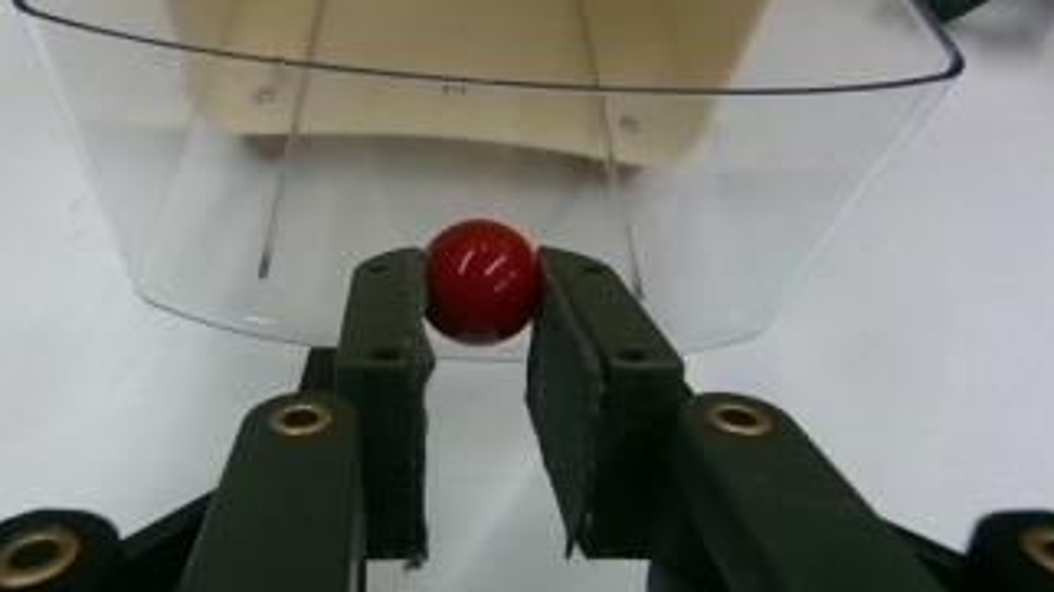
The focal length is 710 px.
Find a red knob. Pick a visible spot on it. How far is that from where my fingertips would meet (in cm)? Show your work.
Where the fingertips would meet: pixel (492, 343), depth ≈ 11.2 cm
Red knob: pixel (479, 282), depth ≈ 10.8 cm
Ahead = object depth - fingertip depth = 10.8 - 11.2 = -0.4 cm
Right of the fingertips ≈ -0.2 cm
Down from the fingertips ≈ -0.9 cm
Straight-line distance = √(ahead² + right² + down²) = √((-0.4)² + (-0.2)² + (-0.9)²) = 1.0 cm
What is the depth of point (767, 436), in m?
0.073
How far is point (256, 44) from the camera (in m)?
0.226
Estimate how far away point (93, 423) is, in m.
0.148
